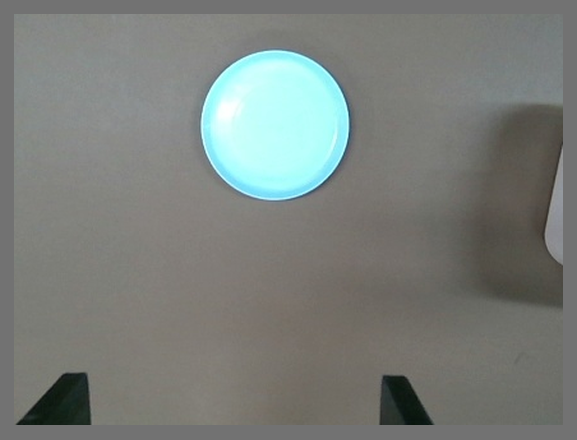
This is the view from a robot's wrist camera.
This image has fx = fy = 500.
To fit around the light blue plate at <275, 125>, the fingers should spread 18.7 centimeters.
